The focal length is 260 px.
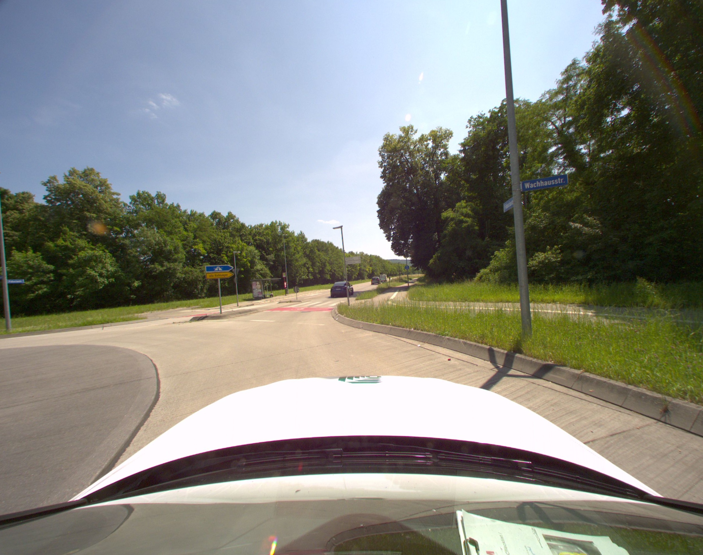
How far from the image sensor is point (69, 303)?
102 ft

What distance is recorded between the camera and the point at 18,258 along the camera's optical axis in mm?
27251

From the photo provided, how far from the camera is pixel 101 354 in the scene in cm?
641

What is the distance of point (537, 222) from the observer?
14.6 metres

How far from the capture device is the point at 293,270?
2261 inches

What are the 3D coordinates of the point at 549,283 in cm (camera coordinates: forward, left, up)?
(1381, -1014, -41)

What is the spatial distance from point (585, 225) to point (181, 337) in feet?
61.5

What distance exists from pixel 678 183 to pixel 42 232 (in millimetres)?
55680

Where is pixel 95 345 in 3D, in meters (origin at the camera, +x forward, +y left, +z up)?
(7.79, 7.72, -2.03)

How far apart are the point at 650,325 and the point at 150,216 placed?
1750 inches

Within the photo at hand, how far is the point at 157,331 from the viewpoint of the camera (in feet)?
34.6

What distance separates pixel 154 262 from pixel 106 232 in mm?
6089

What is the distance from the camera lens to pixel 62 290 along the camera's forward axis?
97.2 feet

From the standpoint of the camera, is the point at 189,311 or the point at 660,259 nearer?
the point at 660,259

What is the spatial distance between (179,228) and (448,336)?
4587cm

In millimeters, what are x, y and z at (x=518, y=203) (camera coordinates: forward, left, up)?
(5220, -3209, 1417)

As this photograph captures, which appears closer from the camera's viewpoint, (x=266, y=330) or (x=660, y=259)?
(x=266, y=330)

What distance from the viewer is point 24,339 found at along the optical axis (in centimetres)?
1211

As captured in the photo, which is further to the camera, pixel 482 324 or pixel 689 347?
pixel 482 324

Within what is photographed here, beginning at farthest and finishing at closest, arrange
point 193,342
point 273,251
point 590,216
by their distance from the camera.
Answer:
point 273,251 → point 590,216 → point 193,342

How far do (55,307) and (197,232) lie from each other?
17891 mm

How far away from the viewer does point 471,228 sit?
25598 mm

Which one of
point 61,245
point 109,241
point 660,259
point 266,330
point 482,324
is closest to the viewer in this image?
point 482,324
